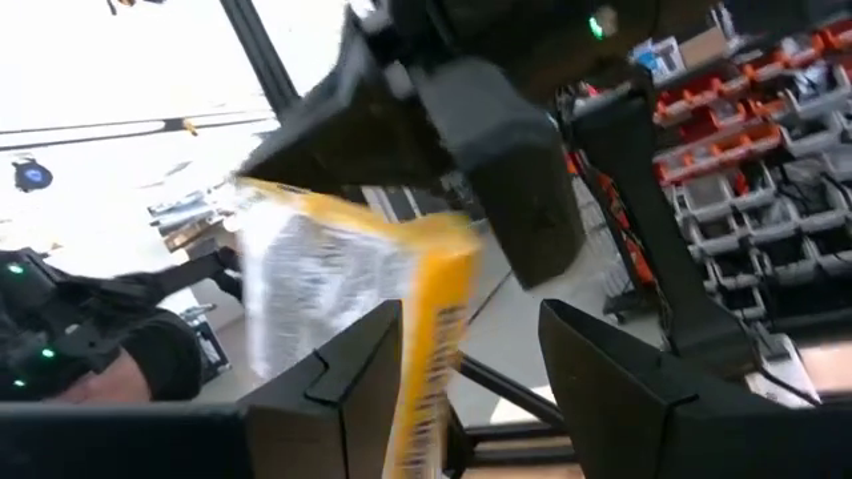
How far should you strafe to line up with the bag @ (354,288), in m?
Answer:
0.033 metres to the left.
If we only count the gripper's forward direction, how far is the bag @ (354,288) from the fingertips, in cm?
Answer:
2.2 centimetres.
